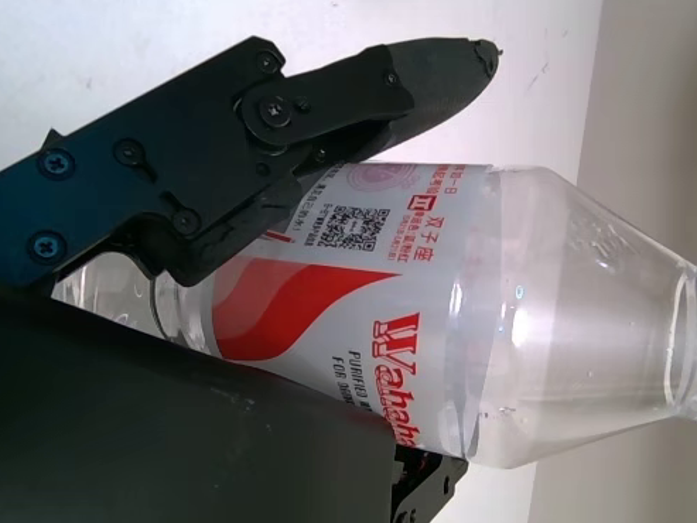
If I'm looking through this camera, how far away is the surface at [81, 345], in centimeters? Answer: about 5.6 centimeters
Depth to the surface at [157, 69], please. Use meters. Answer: about 0.199 meters
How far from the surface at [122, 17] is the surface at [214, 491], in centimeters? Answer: about 17.4 centimeters
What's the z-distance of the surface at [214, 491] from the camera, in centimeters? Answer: about 6.5 centimeters
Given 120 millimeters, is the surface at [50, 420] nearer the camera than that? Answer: yes
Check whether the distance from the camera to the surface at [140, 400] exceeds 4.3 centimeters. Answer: yes
